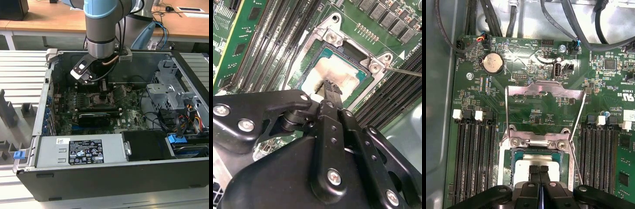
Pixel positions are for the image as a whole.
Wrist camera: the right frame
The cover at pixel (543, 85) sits 12.4 centimeters from the camera.
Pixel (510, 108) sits 17.7 centimeters from the camera.
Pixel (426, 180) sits 14.2 centimeters from the camera.
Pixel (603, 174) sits 17.2 centimeters from the camera.
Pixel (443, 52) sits 15.9 centimeters from the camera.
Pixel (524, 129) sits 17.6 centimeters from the camera.
